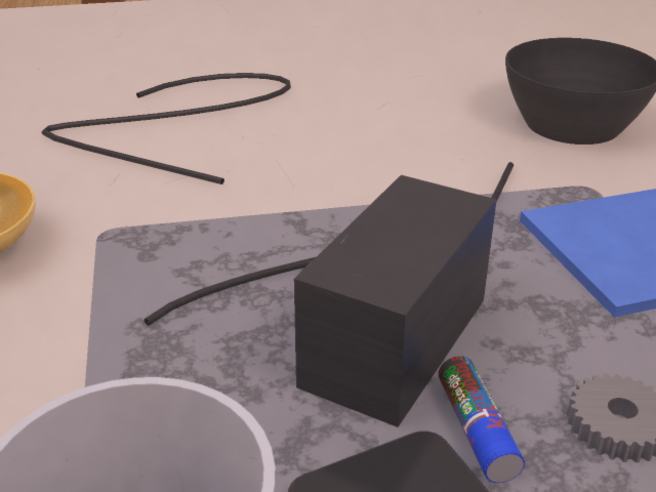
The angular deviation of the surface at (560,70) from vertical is 25°.
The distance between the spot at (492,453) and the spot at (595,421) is 57 mm.
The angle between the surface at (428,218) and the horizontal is 0°.
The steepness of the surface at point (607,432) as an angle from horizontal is 1°.
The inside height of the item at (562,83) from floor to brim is 43 mm.
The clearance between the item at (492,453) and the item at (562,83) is 275 mm.
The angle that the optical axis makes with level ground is 33°.
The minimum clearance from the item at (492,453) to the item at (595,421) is 34 mm.
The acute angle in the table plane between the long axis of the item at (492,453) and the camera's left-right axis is 78°.
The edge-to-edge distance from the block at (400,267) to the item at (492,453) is 5 mm.
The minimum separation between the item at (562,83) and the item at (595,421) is 262 mm.
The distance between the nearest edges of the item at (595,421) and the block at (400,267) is 66 mm.
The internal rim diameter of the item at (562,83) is 116 mm.
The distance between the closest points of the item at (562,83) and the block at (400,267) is 203 mm.
